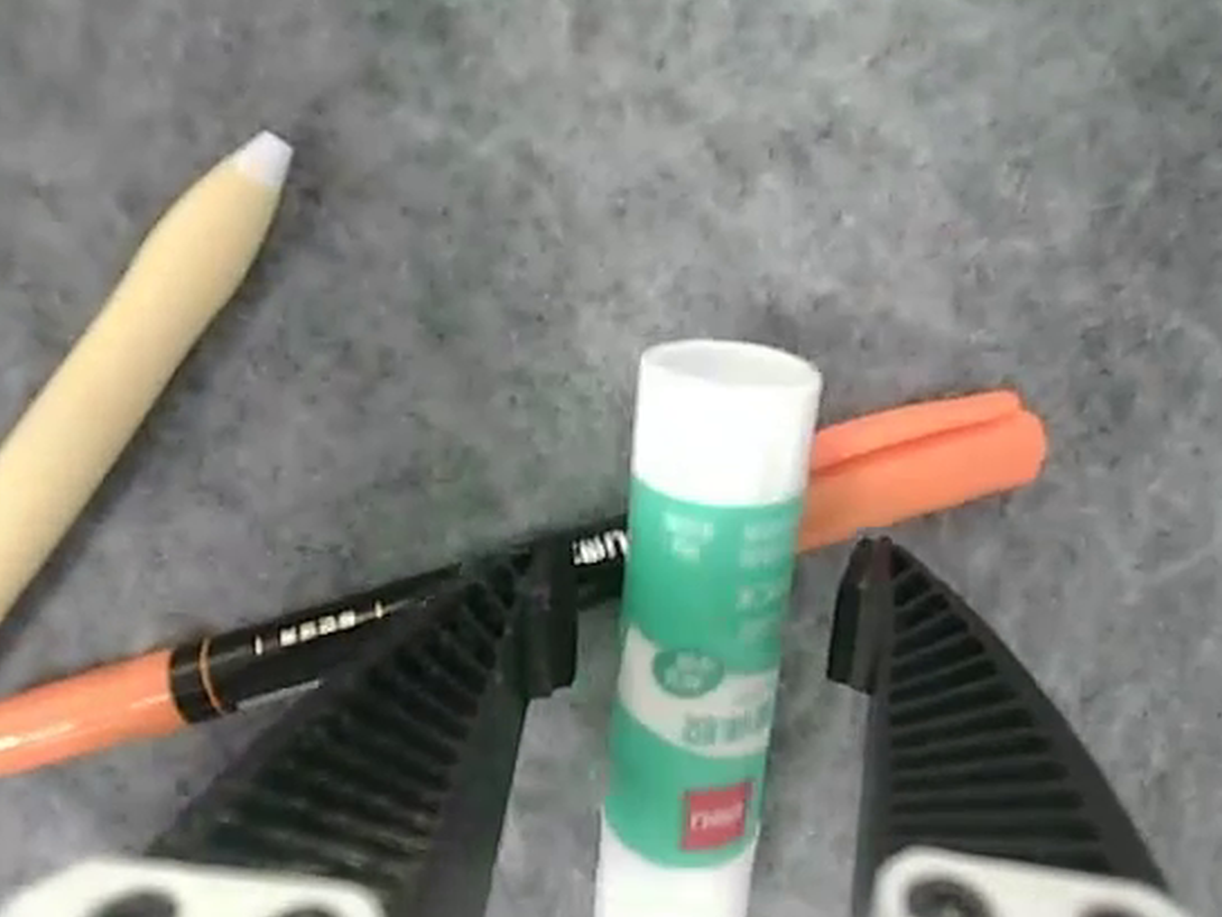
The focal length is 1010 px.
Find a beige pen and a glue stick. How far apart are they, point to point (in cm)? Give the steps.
Beige pen: at (115, 371), depth ≈ 12.8 cm
Glue stick: at (702, 649), depth ≈ 12.2 cm
Gap across the image ≈ 8.1 cm
Depth gap = 12.8 - 12.2 = 0.6 cm
Straight-line distance = √(gap across the image² + depth gap²) = √(8.1² + 0.6²) = 8.1 cm
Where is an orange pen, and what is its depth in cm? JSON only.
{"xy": [911, 456], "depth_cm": 14.0}
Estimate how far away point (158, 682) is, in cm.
13.1
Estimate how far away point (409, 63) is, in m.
0.139
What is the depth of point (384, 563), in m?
0.142
